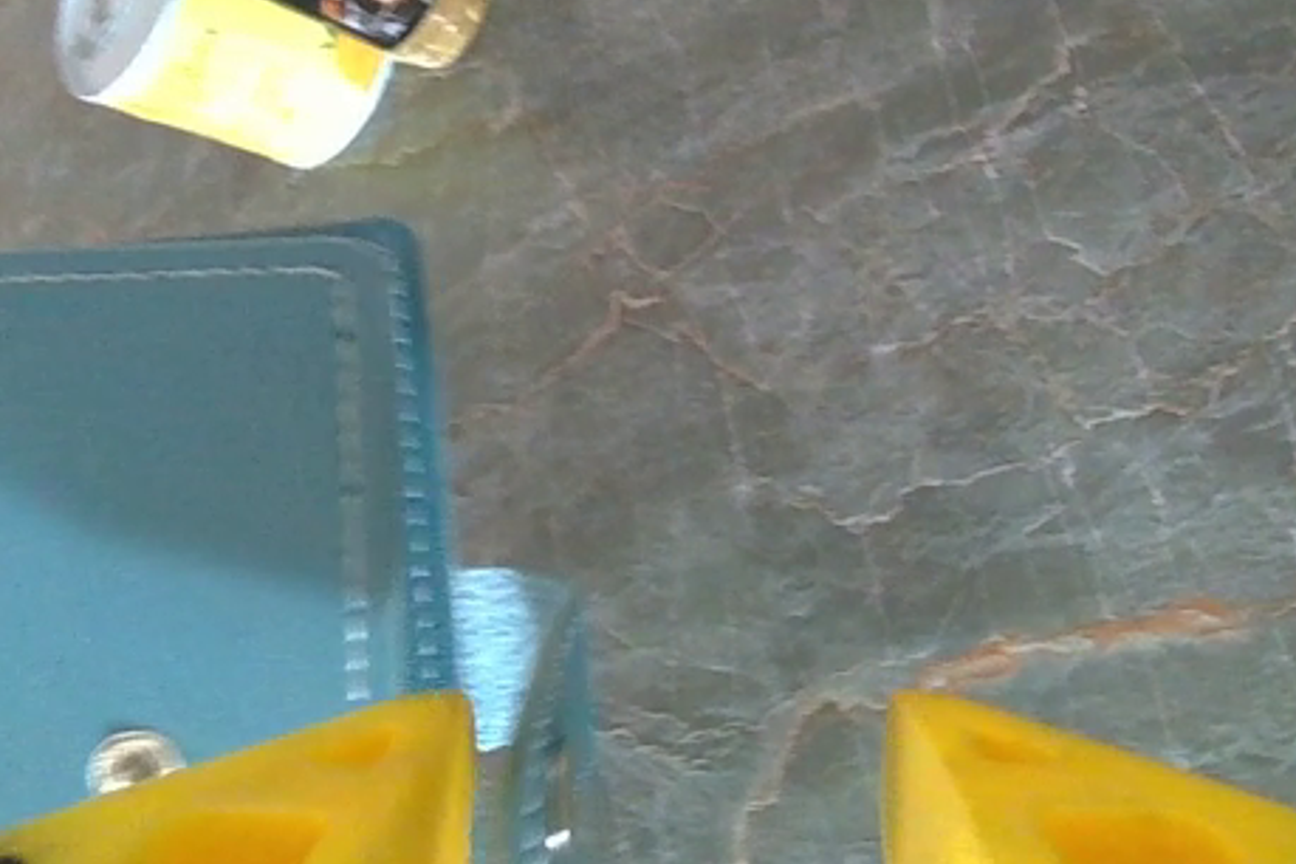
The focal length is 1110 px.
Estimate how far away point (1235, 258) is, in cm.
16.8
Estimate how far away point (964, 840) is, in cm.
6.9
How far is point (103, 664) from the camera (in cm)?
10.8
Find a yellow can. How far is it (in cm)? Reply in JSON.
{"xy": [168, 43], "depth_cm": 27.4}
